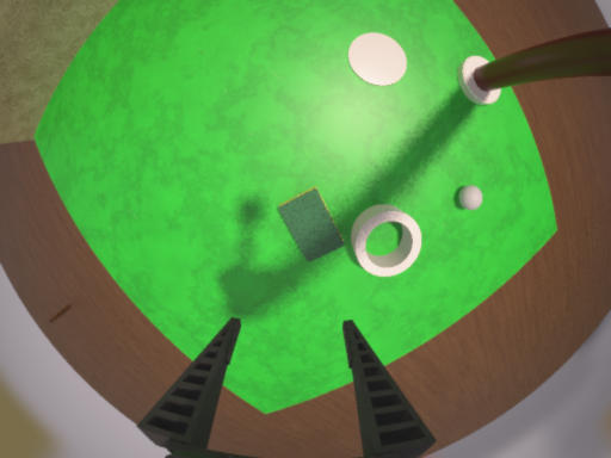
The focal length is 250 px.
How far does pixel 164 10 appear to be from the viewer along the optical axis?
0.932 ft

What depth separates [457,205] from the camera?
38.4 cm

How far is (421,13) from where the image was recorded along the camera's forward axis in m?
0.282

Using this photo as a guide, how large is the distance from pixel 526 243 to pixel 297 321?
536 millimetres

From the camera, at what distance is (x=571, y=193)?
4.047ft

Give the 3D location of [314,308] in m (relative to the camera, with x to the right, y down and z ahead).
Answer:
(0.017, 0.149, 0.451)

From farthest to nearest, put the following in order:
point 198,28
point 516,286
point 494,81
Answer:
point 516,286, point 198,28, point 494,81

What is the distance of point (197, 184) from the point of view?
0.387 m

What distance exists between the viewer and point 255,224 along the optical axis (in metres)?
0.406

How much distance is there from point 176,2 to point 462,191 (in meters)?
0.626

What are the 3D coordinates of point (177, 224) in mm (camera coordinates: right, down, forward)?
(-233, -8, 410)

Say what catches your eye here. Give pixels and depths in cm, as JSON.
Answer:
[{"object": "coaster", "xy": [377, 59], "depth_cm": 31.4}, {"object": "ball", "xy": [470, 197], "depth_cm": 34.0}, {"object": "sponge", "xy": [310, 224], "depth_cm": 37.5}]

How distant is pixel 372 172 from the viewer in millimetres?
374

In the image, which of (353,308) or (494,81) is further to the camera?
(353,308)

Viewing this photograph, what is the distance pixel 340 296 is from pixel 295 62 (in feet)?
1.336

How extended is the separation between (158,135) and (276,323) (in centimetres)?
41.9

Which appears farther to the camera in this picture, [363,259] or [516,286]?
[516,286]

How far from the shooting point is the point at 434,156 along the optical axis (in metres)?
0.361
